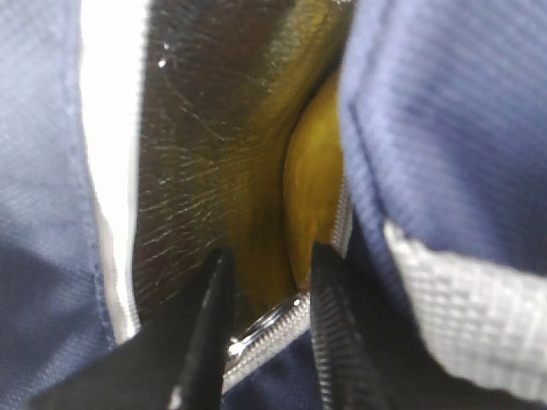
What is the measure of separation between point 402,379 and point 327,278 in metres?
0.04

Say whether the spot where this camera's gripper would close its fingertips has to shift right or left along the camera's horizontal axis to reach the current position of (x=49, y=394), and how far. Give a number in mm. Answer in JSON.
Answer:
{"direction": "left", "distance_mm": 30}

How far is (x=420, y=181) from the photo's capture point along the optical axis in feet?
0.23

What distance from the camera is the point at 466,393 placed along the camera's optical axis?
0.189 ft

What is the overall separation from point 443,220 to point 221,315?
0.05 meters

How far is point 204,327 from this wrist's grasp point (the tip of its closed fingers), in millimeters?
43

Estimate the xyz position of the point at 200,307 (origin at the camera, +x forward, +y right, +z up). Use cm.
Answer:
(8.6, -1.5, -2.4)

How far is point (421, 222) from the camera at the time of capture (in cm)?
7.0

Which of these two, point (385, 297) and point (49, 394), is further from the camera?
point (385, 297)

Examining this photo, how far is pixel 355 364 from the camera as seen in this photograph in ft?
0.23

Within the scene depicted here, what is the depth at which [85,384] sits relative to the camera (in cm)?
6.1

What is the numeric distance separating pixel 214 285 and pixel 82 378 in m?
0.04

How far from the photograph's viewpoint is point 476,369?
2.56 inches

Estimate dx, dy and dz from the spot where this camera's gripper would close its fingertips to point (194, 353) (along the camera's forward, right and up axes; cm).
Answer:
(-5.0, -1.2, -0.2)

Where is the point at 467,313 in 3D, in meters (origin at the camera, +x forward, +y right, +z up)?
(0.065, 0.030, -0.019)

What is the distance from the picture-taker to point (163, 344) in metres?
0.07

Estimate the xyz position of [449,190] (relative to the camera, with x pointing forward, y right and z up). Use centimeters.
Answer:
(7.1, 2.9, 0.0)

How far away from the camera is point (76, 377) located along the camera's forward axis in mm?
64

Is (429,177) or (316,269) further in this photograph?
(316,269)

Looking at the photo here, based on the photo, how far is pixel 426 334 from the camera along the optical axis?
0.07 metres

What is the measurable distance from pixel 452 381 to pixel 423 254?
0.062ft

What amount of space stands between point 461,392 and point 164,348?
1.83 inches
